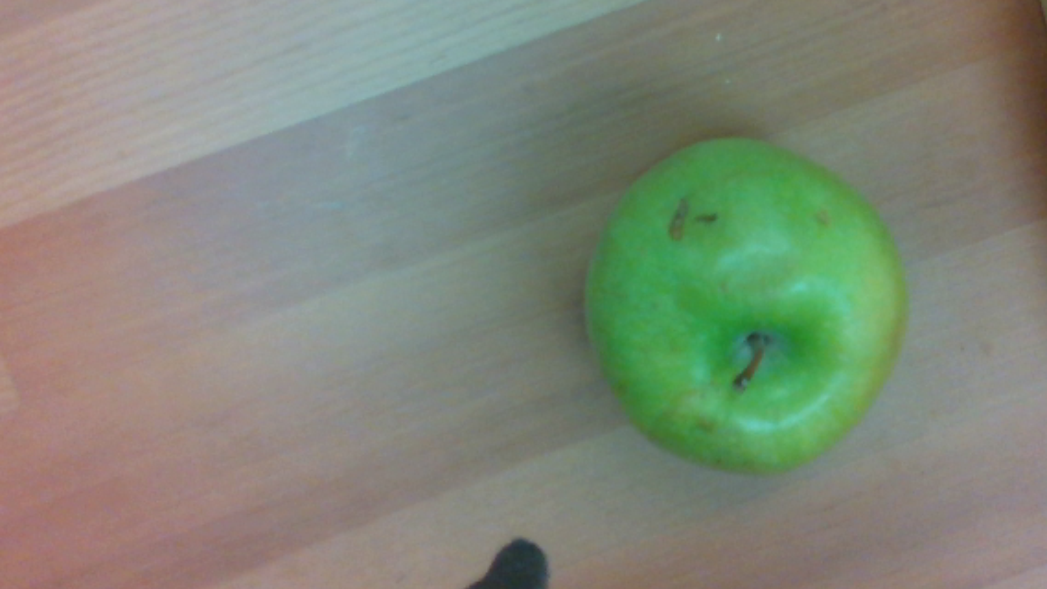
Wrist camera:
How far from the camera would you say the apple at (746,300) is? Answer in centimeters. That's 21.8 cm.
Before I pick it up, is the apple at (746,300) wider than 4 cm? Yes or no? Yes
